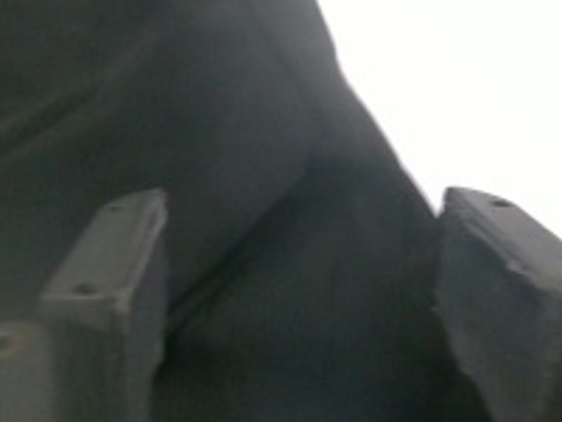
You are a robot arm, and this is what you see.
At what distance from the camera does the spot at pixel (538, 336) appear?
Roughly 0.073 m
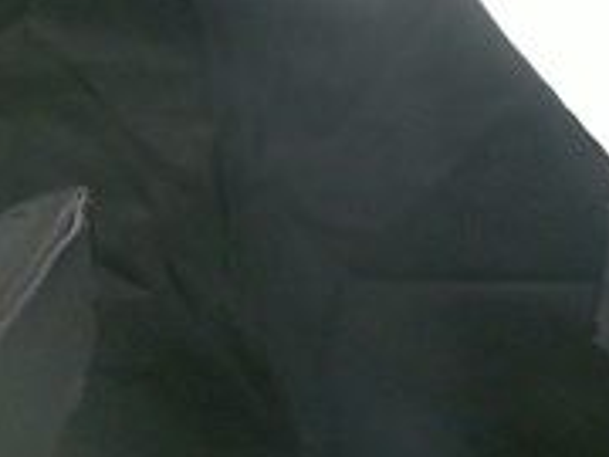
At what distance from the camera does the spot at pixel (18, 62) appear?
Roughly 0.180 m
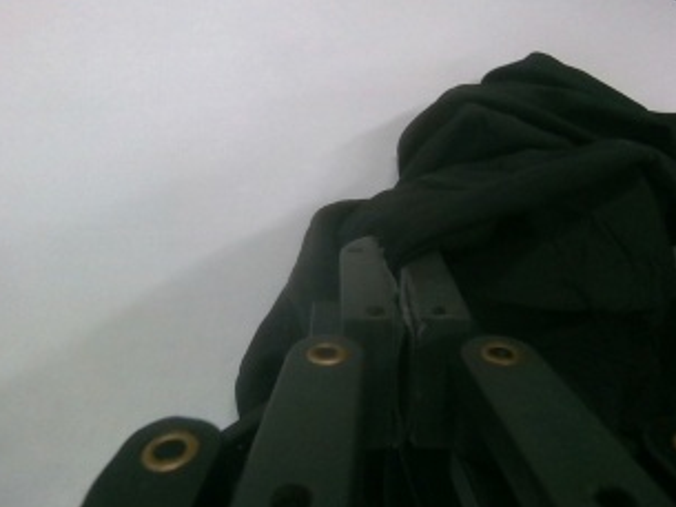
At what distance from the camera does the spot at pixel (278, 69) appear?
Roughly 0.275 m
